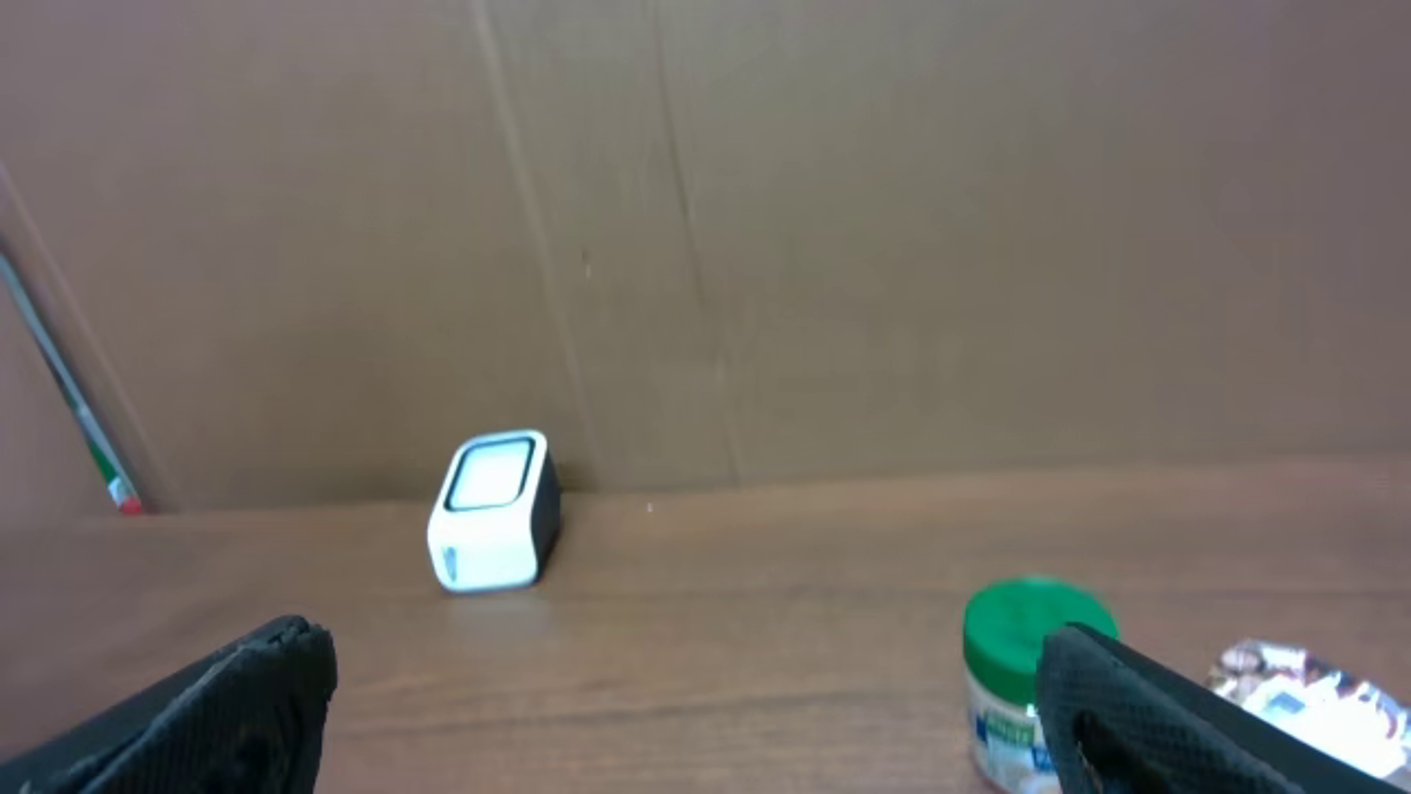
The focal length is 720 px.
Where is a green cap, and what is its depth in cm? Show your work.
Location: (1021, 607)
Opposite edges: (971, 674), (1078, 589)
Apparent span = √((1078 - 971)² + (674 - 589)²) = 137 px
Actual span ≈ 6.6 cm
Distance from the camera = focal length × actual span / apparent span = 720 × 6.6 / 137 = 34.7 cm
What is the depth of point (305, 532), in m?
0.76
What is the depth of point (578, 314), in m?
0.65
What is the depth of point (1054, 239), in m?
0.53
